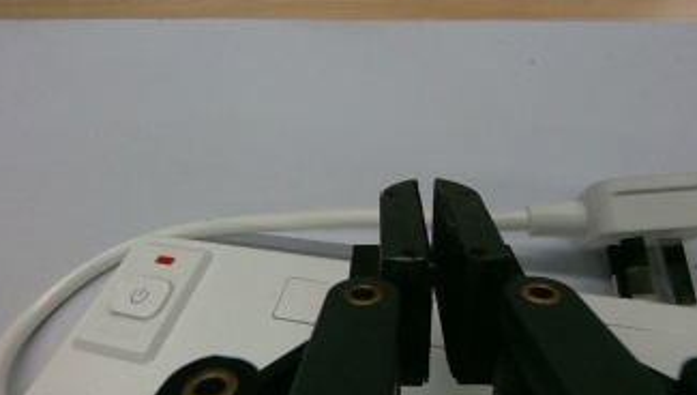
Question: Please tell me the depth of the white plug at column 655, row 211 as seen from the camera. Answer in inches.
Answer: Around 4.9 inches.

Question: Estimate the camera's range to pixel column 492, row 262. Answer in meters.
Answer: That's 0.073 meters.

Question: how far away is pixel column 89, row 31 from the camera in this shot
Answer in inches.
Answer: 14.5 inches, roughly.

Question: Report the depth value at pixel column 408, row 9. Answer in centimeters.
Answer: 34.5 centimeters or so.

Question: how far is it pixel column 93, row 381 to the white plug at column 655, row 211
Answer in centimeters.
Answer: Estimated: 16.3 centimeters.

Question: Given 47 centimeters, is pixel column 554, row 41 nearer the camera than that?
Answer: yes

